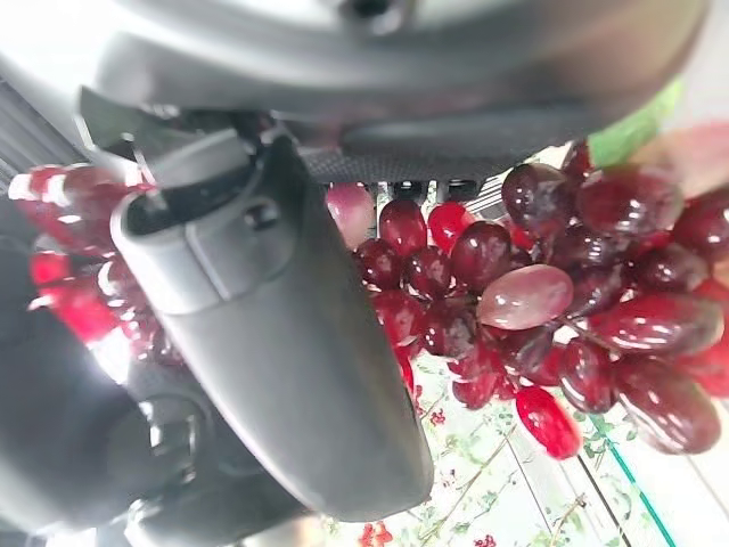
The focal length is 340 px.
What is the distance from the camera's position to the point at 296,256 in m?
0.058

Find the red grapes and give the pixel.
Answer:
(546, 309)

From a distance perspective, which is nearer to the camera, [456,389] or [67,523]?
[67,523]

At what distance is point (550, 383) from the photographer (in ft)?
0.396

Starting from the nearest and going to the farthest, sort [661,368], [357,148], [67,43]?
1. [67,43]
2. [357,148]
3. [661,368]

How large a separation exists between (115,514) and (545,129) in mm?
149

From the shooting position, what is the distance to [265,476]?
4.64 inches

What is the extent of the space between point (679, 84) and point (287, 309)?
0.104 m

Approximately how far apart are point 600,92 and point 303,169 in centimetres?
4.9

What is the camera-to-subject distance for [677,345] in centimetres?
9.0

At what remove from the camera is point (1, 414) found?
0.078 metres

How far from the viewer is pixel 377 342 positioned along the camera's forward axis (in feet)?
0.238

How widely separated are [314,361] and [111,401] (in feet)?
0.280

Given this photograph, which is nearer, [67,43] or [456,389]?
[67,43]

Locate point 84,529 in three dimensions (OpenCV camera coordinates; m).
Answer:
(-0.078, 0.070, 0.095)

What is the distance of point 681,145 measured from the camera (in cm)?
9.1

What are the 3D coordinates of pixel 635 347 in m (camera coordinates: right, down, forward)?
(0.080, 0.019, 0.101)

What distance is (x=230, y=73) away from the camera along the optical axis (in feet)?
0.155
